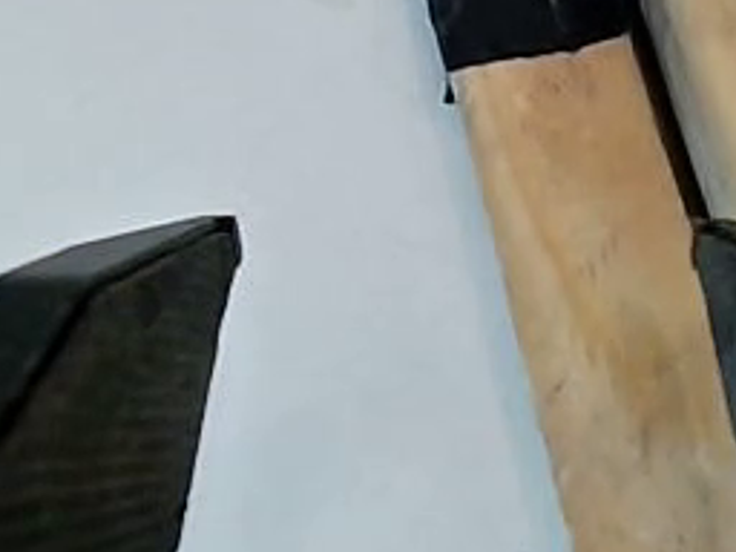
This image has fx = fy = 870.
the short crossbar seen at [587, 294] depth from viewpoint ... 10.8 cm.
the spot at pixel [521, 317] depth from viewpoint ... 11.1 cm.
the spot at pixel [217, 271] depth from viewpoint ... 9.6 cm.
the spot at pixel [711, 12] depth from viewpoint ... 10.3 cm.
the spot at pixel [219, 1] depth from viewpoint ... 13.6 cm.
